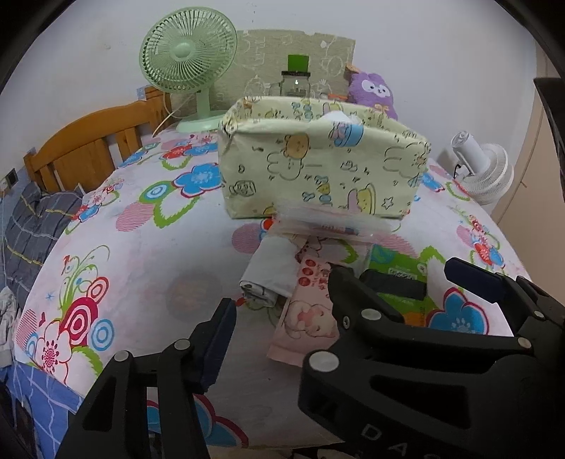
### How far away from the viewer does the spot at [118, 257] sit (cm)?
17.4 cm

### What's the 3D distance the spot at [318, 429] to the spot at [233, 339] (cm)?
8.1 cm

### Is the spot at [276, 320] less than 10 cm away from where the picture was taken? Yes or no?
No

